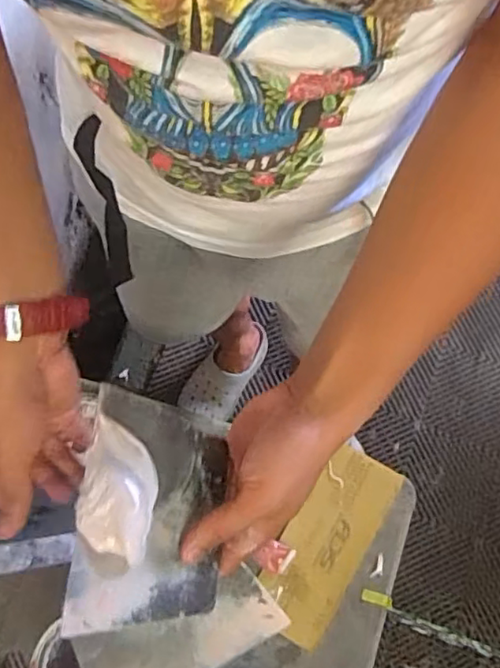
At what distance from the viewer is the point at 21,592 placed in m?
0.677

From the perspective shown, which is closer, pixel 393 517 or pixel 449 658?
pixel 393 517

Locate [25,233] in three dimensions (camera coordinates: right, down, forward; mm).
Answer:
(-141, -62, 386)

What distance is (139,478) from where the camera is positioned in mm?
354

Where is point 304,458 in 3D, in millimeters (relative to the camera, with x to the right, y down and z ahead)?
(34, 77, 366)

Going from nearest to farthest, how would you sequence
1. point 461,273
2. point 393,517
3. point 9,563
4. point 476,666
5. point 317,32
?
point 317,32
point 461,273
point 9,563
point 393,517
point 476,666

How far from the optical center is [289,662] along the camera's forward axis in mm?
647

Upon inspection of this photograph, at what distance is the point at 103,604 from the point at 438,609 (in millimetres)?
1140

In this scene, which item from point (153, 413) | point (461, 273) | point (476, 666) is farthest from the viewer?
point (476, 666)

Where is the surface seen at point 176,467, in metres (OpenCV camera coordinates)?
(-0.049, 0.088, 0.390)

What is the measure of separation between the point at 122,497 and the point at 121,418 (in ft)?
0.178

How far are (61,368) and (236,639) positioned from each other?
230mm

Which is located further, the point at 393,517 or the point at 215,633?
the point at 393,517

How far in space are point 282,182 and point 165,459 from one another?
0.203 metres

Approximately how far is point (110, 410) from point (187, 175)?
0.172 metres

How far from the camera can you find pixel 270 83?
337mm

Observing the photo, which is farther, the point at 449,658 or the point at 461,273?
the point at 449,658

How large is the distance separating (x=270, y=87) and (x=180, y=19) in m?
0.070

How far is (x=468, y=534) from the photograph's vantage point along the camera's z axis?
52.25 inches

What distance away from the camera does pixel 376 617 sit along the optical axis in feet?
2.202

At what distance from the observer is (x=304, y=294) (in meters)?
0.664

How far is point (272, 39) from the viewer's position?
0.303 m

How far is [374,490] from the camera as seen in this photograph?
71.1cm
